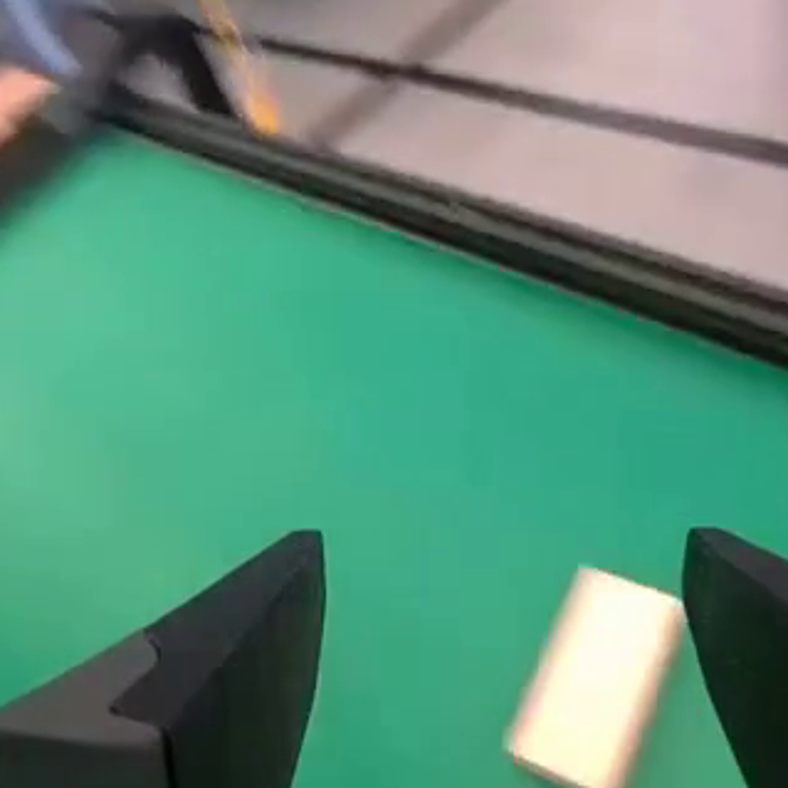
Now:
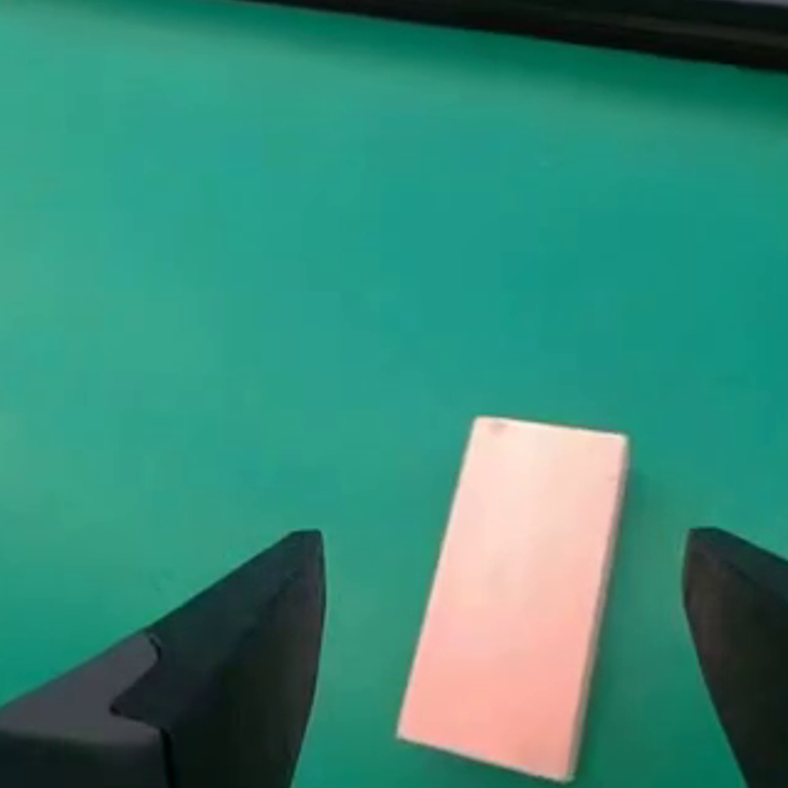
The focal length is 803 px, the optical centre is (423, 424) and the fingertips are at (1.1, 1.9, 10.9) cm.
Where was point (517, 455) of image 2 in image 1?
[602, 596]
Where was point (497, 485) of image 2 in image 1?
[586, 612]
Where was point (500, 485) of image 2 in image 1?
[588, 612]
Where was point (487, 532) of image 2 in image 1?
[574, 641]
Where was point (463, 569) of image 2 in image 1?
[555, 663]
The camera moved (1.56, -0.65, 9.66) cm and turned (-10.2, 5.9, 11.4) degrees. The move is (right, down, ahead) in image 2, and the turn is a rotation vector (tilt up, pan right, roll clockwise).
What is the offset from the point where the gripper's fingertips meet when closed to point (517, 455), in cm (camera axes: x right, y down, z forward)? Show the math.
Match in image 1: (602, 596)
Lens distortion: small, but the point shifts too little to triangulate reliably
Depth ~ 15.0 cm
Right of the camera = (x - centre x) * depth / focal length = (517 - 423) * 15.0 / 803 = 1.8 cm
Down from the camera = (y - centre y) * depth / focal length = (455 - 424) * 15.0 / 803 = 0.6 cm
From the fingertips = (right, down, depth) - fingertips = (1.8, 0.6, 15.0) - (1.1, 1.9, 10.9) = (0.7, -1.3, 4.1) cm
Would the fingertips close on that exact spot? no
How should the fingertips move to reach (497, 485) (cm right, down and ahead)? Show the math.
Match in image 1: (586, 612)
Lens distortion: small
Corrected for the turn = (586, 612) rotated by (10.2, -5.9, -11.4) degrees = (518, 438)
Parallax in y = 438 - 485 = -47 px
Pixels from centre = 438 - 424 = 14 px
Depth = (focal length * move down - pixels from centre * move ahead) / parallax = (803 * (-0.65) - 14 * 9.66) / (-47) = (-521.95 - 135.24) / (-47) = -657.19 / (-47) = 14.0 cm
Right of the camera = (x - centre x) * depth / focal length = (497 - 423) * 14.0 / 803 = 1.3 cm
Down from the camera = (y - centre y) * depth / focal length = (485 - 424) * 14.0 / 803 = 1.1 cm
From the fingertips = (right, down, depth) - fingertips = (1.3, 1.1, 14.0) - (1.1, 1.9, 10.9) = (0.2, -0.8, 3.1) cm
Would the fingertips close on that exact spot? no
